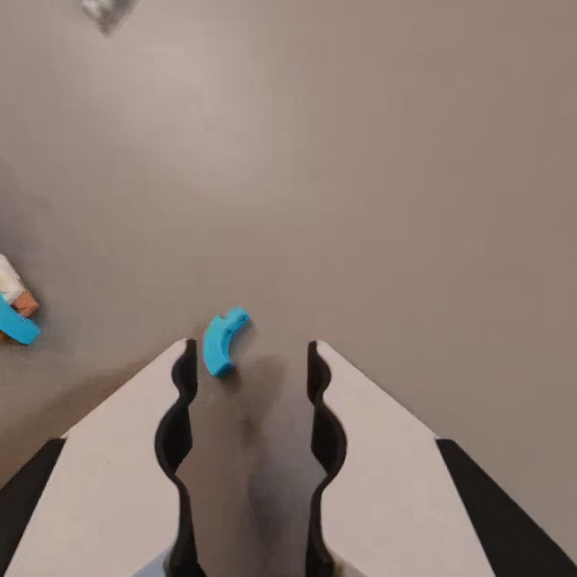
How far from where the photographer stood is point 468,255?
0.168 m

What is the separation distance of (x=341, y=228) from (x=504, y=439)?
0.092 metres

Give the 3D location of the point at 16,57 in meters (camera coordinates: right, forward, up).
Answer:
(-0.134, 0.246, 0.109)

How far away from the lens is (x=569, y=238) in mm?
163

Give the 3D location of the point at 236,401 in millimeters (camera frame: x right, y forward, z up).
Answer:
(-20, 166, -43)

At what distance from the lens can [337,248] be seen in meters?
0.178

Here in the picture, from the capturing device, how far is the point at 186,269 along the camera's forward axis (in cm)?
18.9

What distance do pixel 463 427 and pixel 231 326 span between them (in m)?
0.086

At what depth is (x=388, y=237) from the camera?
0.176 m

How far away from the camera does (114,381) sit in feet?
0.585

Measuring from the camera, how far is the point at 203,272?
18.6 centimetres

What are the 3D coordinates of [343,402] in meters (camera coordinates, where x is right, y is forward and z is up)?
(0.012, 0.103, -0.027)

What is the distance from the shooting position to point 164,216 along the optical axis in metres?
0.199

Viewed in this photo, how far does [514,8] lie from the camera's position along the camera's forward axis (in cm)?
19.4
